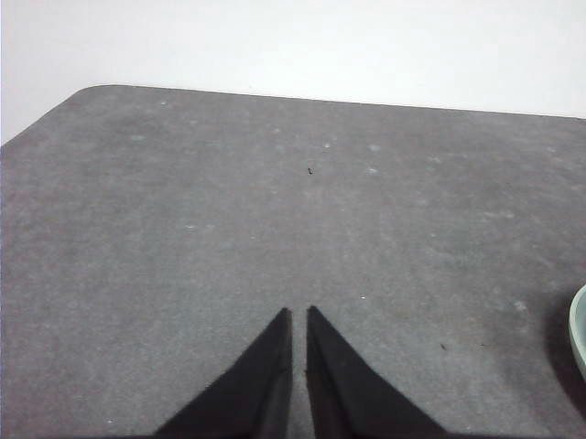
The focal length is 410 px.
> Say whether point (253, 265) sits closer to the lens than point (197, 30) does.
Yep
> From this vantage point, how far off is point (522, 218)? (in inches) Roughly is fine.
17 in
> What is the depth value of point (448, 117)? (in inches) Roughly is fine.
27 in
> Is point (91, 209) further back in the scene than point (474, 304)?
Yep
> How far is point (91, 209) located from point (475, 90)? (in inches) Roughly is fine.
25 in
